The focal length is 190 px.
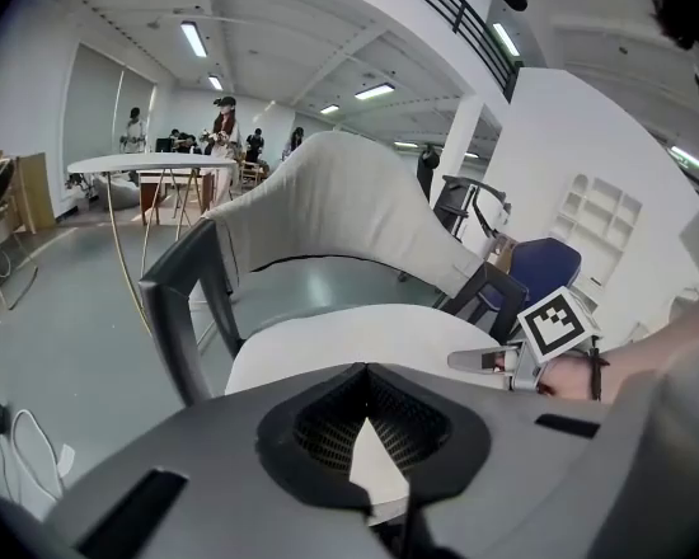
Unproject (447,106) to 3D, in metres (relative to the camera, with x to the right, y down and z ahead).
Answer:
(1.674, -3.047, 2.385)

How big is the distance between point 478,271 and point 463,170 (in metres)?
5.56

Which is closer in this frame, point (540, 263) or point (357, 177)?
point (357, 177)

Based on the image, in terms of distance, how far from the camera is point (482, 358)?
8.14 inches

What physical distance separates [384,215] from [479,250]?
5.904 ft

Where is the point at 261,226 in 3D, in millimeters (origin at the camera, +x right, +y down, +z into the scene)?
(-124, -73, 253)

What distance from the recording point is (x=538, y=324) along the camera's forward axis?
0.15m

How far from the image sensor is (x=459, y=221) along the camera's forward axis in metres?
1.74

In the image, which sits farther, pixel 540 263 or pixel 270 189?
pixel 540 263

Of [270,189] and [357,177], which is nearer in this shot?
[270,189]

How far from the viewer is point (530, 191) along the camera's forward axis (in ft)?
6.12

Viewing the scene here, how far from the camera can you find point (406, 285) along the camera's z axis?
1520 mm

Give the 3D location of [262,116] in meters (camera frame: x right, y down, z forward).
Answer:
(-2.387, -4.290, 3.941)

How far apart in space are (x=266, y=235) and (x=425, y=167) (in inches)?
61.72

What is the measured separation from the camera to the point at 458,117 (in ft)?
6.11

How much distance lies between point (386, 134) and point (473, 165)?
2.55 metres

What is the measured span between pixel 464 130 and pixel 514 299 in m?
2.78

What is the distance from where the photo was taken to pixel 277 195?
27.0 centimetres

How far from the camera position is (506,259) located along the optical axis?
1855 millimetres

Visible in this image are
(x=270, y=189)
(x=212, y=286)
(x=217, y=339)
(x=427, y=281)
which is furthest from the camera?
(x=217, y=339)

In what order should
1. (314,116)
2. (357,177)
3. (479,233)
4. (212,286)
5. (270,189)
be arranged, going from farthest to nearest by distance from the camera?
(314,116) → (479,233) → (357,177) → (270,189) → (212,286)

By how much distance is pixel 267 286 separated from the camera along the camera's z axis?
44.61 inches

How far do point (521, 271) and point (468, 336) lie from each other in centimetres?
98.7
